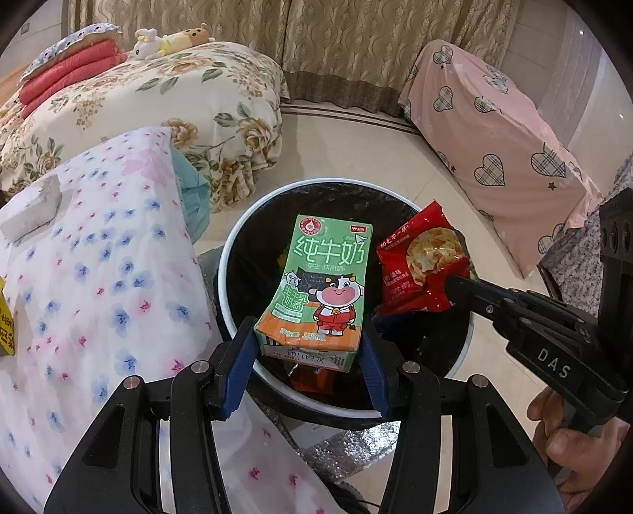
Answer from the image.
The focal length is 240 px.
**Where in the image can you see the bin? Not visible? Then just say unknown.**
(237, 241)

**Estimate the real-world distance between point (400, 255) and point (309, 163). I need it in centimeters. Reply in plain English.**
Straight line: 98.9 cm.

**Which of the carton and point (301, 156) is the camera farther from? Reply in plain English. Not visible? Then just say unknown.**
My answer is point (301, 156).

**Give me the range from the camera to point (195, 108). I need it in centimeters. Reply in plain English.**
Approximately 53.4 cm.

